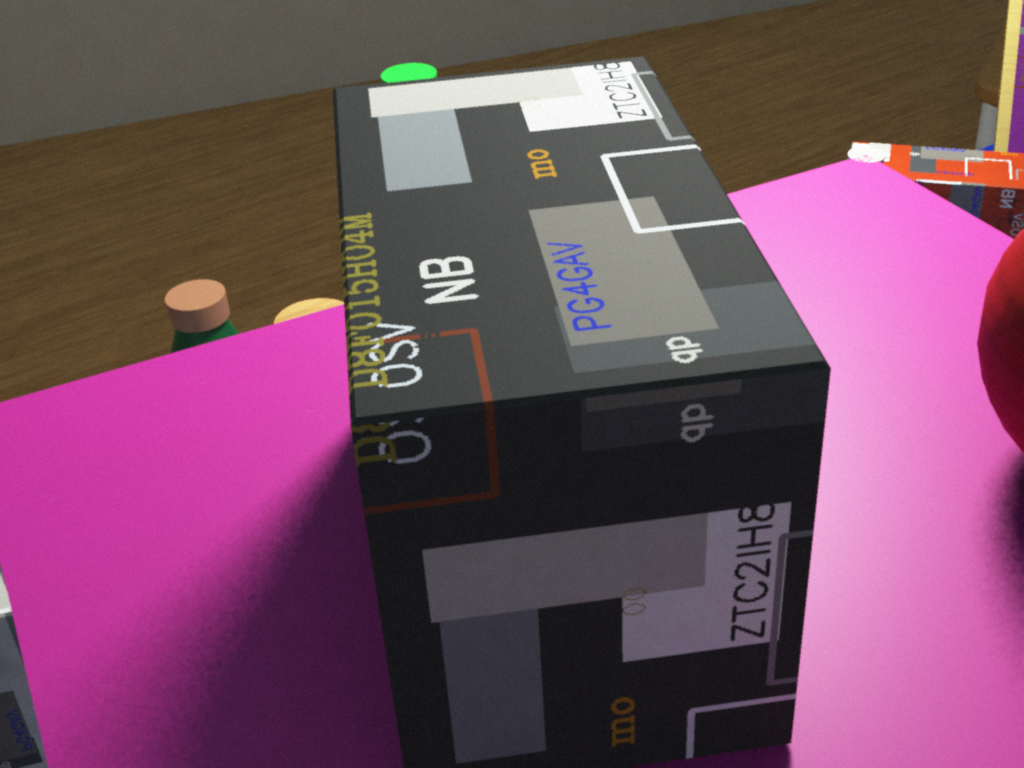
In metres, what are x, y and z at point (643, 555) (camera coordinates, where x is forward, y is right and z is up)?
(0.187, 0.019, -0.025)

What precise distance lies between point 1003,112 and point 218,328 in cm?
62.1

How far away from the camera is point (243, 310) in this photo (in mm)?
2303

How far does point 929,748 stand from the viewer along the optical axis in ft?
0.702

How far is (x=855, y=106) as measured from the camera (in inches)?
113.10

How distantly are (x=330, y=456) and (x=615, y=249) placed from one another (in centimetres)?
11.0

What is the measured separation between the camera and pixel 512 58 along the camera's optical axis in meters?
3.213

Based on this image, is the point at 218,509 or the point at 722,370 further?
the point at 218,509

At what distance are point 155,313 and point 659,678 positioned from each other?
7.264ft

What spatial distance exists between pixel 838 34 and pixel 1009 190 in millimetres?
2770

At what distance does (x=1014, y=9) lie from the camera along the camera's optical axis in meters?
0.956

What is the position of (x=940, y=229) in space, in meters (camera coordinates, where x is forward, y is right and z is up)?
(0.354, 0.116, 0.042)

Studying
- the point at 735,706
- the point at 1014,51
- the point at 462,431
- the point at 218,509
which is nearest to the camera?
the point at 462,431

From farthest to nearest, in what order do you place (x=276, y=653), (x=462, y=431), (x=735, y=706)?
(x=276, y=653) → (x=735, y=706) → (x=462, y=431)

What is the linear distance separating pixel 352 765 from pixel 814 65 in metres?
3.062

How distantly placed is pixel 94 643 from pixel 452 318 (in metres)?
0.107

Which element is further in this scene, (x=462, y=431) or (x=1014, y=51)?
(x=1014, y=51)

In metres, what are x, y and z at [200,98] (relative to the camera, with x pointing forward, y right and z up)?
(3.034, -0.724, 0.664)

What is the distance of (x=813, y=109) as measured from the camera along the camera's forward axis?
9.421 ft

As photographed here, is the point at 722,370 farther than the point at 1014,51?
No

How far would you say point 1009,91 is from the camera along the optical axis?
0.962 metres

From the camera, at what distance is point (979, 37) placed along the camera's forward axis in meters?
3.163

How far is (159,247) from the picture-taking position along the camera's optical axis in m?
2.510
